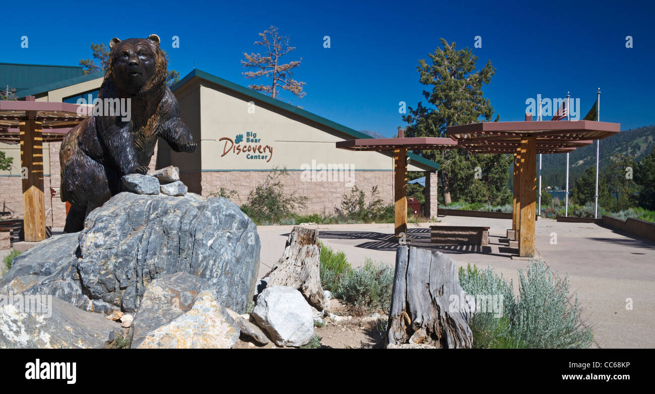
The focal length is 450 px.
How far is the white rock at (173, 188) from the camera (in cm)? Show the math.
Edges: (159, 190), (187, 188)
Real span ≈ 33.2 cm
Span in the image = √((187 − 159)² + (190 − 188)²) = 28 px
Depth = focal length × real span ÷ span in the image = 450 × 33.2 ÷ 28 = 533.6 cm
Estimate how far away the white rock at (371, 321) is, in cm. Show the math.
Edges: (359, 325), (381, 316)
Real span ≈ 28.0 cm
Span in the image = √((381 − 359)² + (325 − 316)²) = 24 px
Depth = focal length × real span ÷ span in the image = 450 × 28.0 ÷ 24 = 525.0 cm
